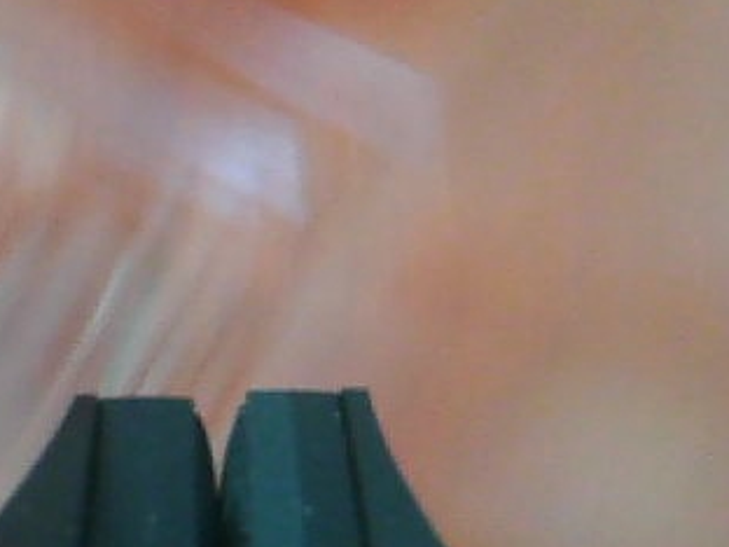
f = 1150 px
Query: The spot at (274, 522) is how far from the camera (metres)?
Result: 0.091
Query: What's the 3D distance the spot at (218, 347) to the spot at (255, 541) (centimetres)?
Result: 12.1
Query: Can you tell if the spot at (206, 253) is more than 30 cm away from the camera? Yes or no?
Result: No
